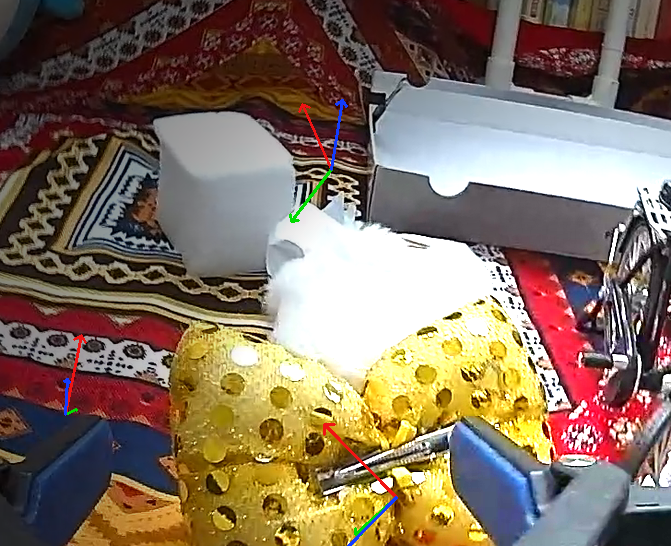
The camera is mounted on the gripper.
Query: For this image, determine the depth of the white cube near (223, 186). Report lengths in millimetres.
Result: 278 mm
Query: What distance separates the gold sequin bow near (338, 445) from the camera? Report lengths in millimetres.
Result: 172 mm
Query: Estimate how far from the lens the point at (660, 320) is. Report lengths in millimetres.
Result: 231 mm
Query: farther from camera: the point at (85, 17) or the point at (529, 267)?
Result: the point at (85, 17)
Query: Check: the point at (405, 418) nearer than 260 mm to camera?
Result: yep
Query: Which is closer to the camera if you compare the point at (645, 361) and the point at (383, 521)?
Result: the point at (383, 521)
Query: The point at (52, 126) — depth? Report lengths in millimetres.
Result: 427 mm
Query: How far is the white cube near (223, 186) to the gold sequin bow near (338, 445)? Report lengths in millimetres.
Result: 140 mm
